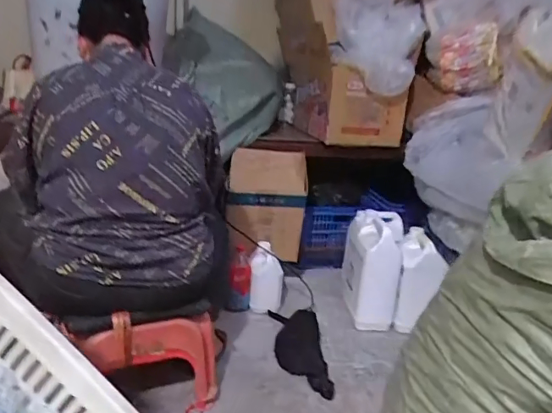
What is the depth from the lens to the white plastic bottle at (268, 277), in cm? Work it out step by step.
Edge pixels: (267, 241), (265, 313)
True size parallel to the image plane ≈ 26.5 cm
Size in pixels = sqrt((267 - 265)^2 + (313 - 241)^2) = 72 px
Focal length ≈ 490 px
Depth = focal length * true size / size in pixels = 490 * 26.5 / 72 = 180.3 cm
